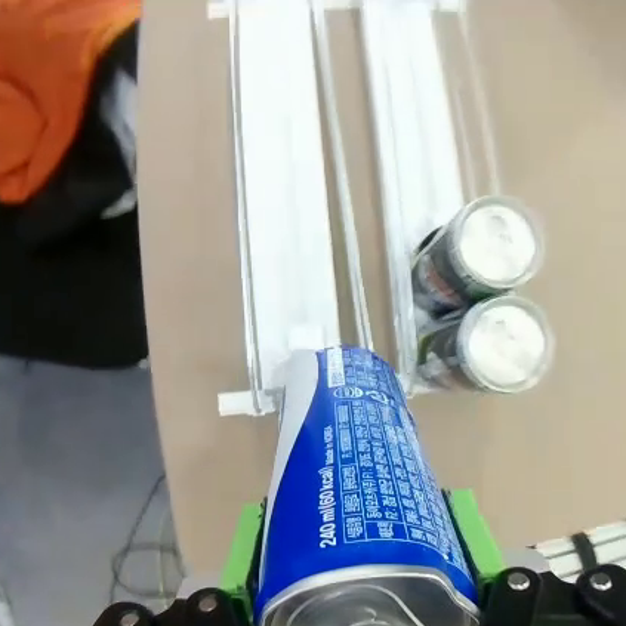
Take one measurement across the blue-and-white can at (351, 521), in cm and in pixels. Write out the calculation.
Real size ≈ 4.3 cm
Endpoints: (265, 527), (448, 515)
Size in the image = √((448 − 265)² + (527 − 515)²) = 183 px
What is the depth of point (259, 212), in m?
0.423
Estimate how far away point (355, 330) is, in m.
0.432
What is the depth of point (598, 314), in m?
0.452
